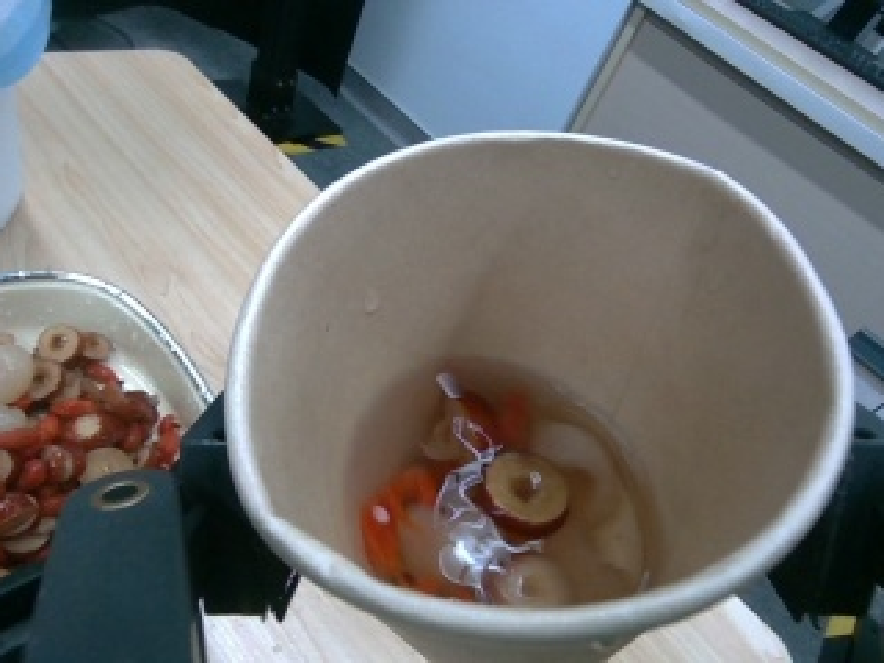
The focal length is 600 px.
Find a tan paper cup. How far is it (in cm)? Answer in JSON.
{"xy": [559, 255], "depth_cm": 11.2}
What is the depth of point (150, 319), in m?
0.255
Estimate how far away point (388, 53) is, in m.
1.789
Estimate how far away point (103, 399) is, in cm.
22.3
